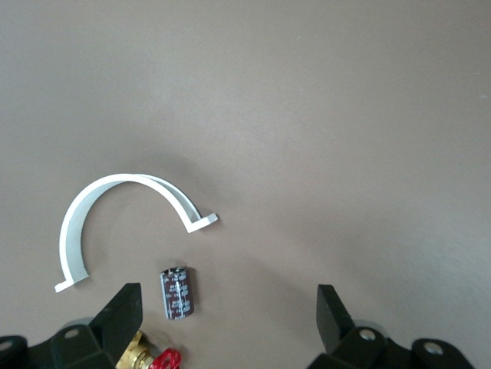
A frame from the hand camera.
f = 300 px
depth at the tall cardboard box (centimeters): Not in this picture.
physical length of the dark capacitor (centimeters): 5.2
